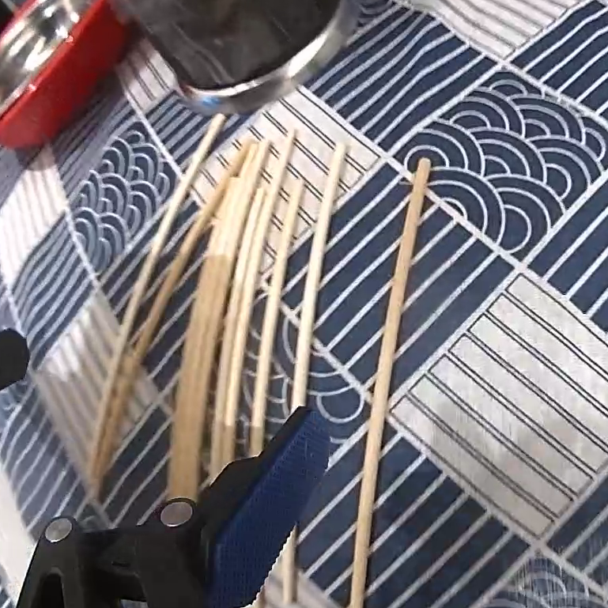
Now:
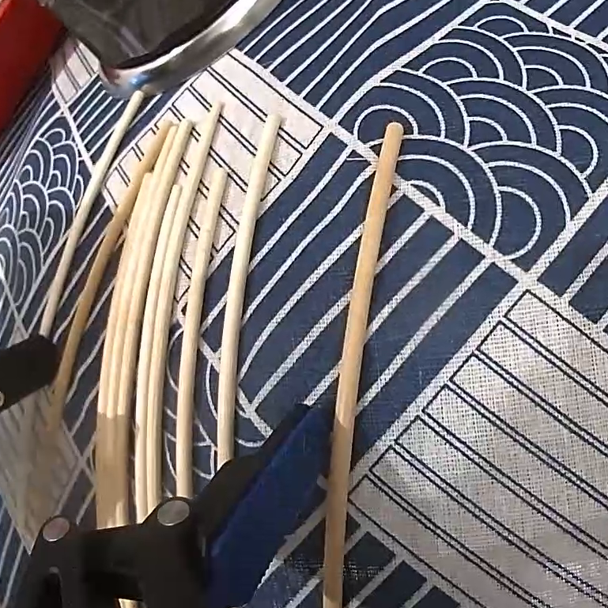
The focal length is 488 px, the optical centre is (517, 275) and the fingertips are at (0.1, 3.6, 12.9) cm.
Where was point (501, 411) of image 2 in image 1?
[500, 352]
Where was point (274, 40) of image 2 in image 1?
[337, 85]
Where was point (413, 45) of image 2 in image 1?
[444, 101]
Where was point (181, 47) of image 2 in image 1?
[259, 80]
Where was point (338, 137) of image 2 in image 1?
[392, 166]
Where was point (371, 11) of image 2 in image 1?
[413, 72]
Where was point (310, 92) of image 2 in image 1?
[368, 130]
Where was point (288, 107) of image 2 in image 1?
[352, 140]
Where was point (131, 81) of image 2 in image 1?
[205, 100]
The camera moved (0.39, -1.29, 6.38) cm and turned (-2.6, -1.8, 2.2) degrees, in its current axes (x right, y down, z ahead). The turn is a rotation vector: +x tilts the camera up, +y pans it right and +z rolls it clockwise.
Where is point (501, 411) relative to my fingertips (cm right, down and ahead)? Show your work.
Same point in image 1: (500, 352)
Lens distortion: small
Corrected for the turn = (500, 352) rotated by (2.6, 1.8, -2.2) degrees = (518, 330)
Parallax in y = 330 - 411 = -81 px
Pixels from centre = 330 - 275 = 55 px
Depth = (focal length × move down - pixels from centre × move ahead) / parallax = (488 × (-1.29) - 55 × 6.38) / (-81) = (-629.52 - 350.9) / (-81) = -980.42 / (-81) = 12.1 cm
Right of the camera = (x - centre x) × depth / focal length = (501 - 517) × 12.1 / 488 = -0.4 cm
Down from the camera = (y - centre y) × depth / focal length = (411 - 275) × 12.1 / 488 = 3.4 cm
From the fingertips = (right, down, depth) - fingertips = (-0.4, 3.4, 12.1) - (0.1, 3.6, 12.9) = (-0.5, -0.2, -0.8) cm
Would closing now pinch that exact spot? yes
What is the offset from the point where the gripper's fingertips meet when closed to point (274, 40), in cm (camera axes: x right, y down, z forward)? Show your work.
Same point in image 1: (337, 85)
Lens distortion: too large to triangulate
Depth ≈ 14.8 cm
Right of the camera ≈ -8.9 cm
Down from the camera ≈ -8.7 cm
From the fingertips = (right, down, depth) - fingertips = (-8.9, -8.7, 14.8) - (0.1, 3.6, 12.9) = (-9.0, -12.3, 1.9) cm
Would closing now pinch that exact spot? no
